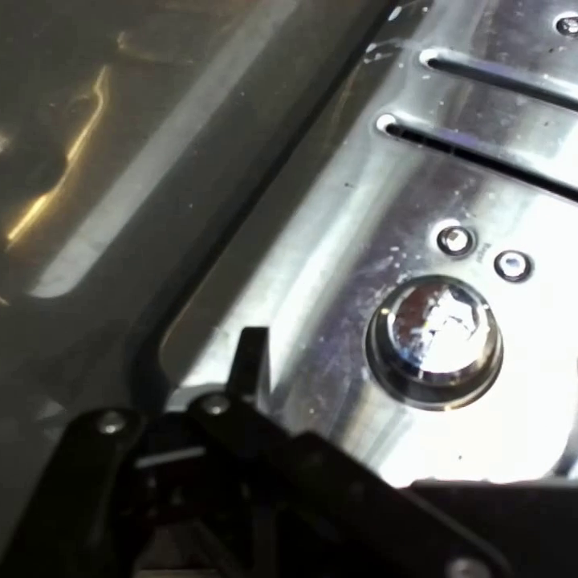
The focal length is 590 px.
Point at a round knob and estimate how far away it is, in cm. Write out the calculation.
Position in the image: (434, 334)
Opposite edges: (409, 282), (458, 406)
Size in the image = sqrt((458 - 409)^2 + (406 - 282)^2) = 133 px
Real size: about 3.9 cm
Depth = focal length * real size / size in the image = 590 * 3.9 / 133 = 17.3 cm
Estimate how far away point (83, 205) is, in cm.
17.6
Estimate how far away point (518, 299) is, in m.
0.180
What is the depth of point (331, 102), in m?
0.233
